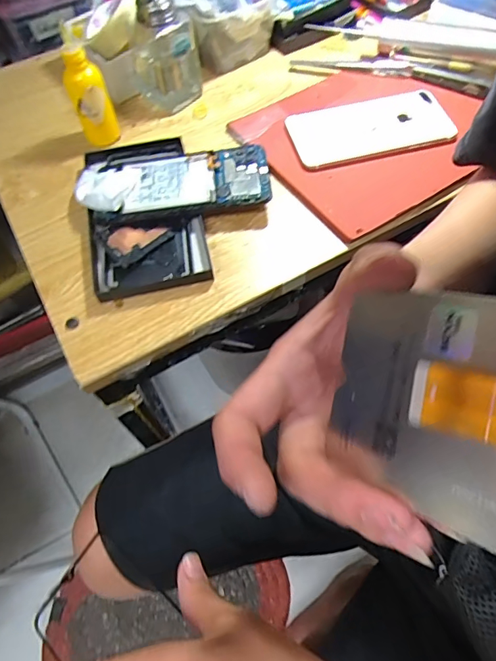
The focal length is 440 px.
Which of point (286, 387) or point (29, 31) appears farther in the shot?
point (29, 31)

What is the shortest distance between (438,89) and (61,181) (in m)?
0.399

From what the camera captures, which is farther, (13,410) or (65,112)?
(13,410)

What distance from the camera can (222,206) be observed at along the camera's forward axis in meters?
0.395

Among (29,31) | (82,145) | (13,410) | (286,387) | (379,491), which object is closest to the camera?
(379,491)

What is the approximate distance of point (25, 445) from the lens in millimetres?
1116

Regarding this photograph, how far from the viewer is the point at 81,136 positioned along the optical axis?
0.478m

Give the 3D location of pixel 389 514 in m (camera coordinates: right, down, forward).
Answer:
(0.045, 0.059, 0.142)

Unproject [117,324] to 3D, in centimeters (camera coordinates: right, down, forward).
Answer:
(-10.6, -0.5, 36.0)

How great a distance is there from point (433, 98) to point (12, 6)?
530 mm

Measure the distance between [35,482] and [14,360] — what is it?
0.285 meters

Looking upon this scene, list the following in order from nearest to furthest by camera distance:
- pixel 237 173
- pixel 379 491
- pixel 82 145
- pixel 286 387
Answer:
1. pixel 379 491
2. pixel 286 387
3. pixel 237 173
4. pixel 82 145

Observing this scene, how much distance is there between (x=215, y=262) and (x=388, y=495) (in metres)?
0.280

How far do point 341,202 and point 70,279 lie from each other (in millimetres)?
251

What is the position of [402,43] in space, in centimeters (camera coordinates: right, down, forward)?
(17.2, -31.9, 49.2)

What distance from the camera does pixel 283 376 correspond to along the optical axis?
19.7 cm

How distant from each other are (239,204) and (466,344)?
0.297 m

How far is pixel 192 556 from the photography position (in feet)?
0.928

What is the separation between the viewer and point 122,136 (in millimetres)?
483

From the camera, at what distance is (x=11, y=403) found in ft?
3.552

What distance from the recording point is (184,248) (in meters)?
0.394

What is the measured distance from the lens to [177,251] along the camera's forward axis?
15.32 inches

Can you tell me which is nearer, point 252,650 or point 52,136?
point 252,650
